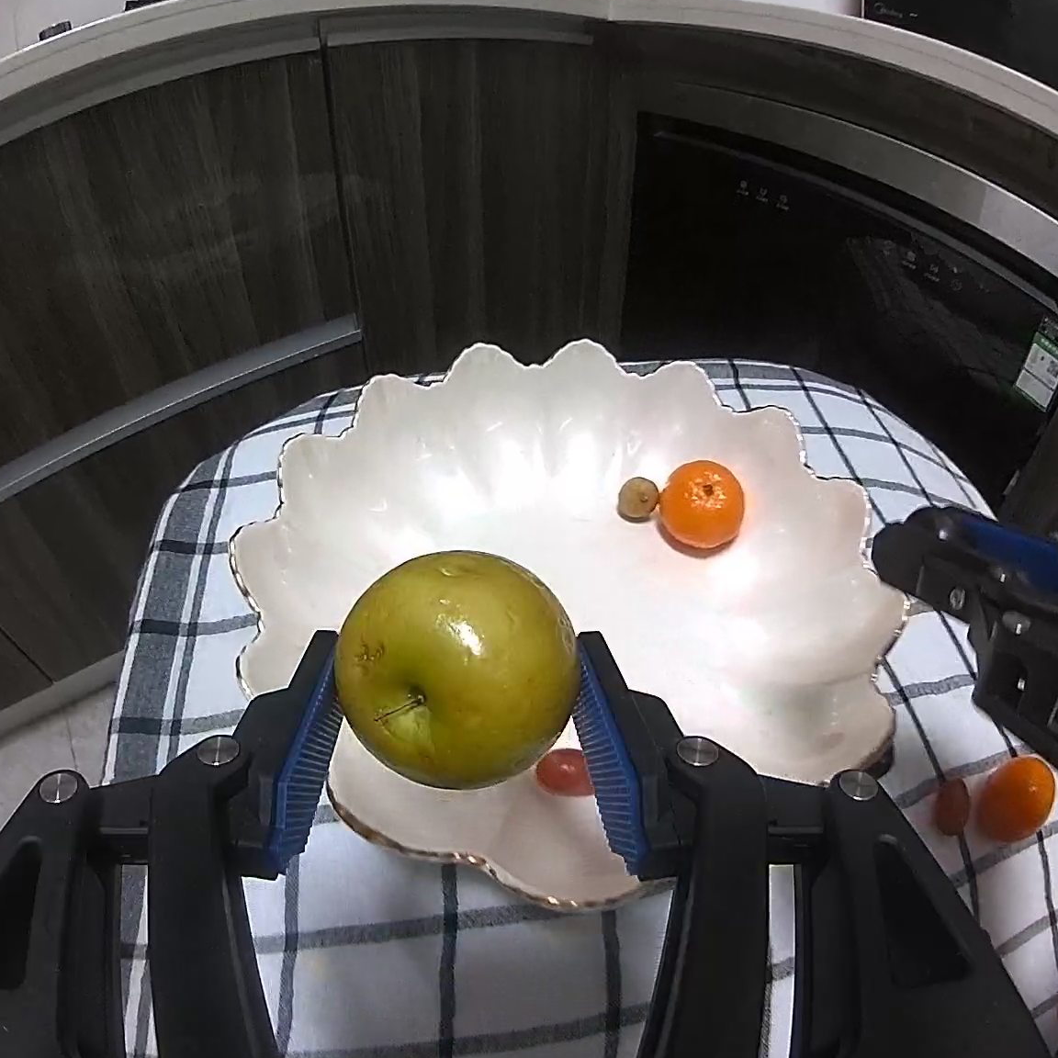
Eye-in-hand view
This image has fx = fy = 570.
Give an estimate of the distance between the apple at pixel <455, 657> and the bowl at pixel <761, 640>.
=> 21.3 cm.
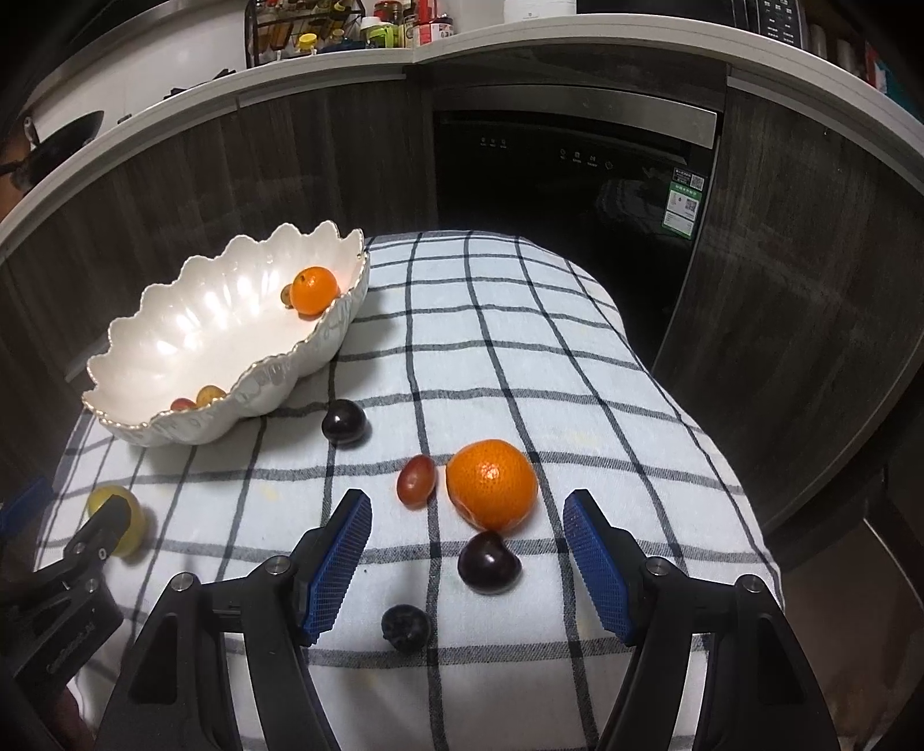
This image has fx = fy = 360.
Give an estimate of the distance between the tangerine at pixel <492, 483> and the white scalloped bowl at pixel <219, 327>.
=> 33.4 cm.
